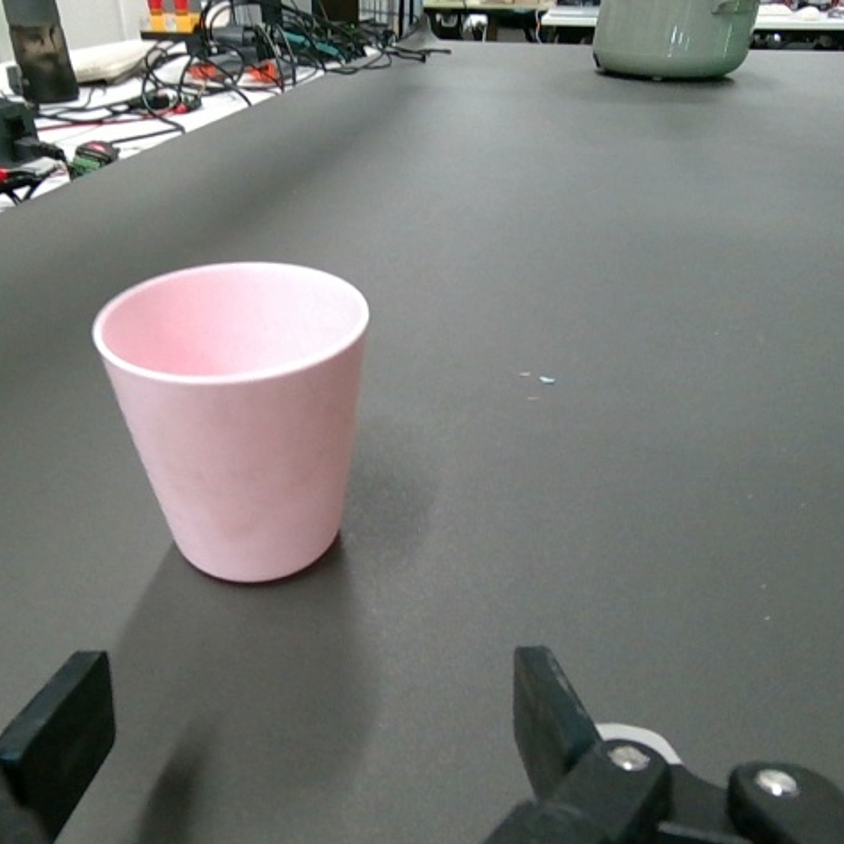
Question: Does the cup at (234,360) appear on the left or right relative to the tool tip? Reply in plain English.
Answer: For alignment with the cup at (234,360), the direction of travel is left.

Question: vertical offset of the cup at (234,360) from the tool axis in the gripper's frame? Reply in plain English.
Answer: The up/down offset of the cup at (234,360) from the tool axis, in gripper coordinates, is 8.1 cm up.

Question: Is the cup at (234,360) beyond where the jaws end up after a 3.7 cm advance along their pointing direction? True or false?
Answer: True

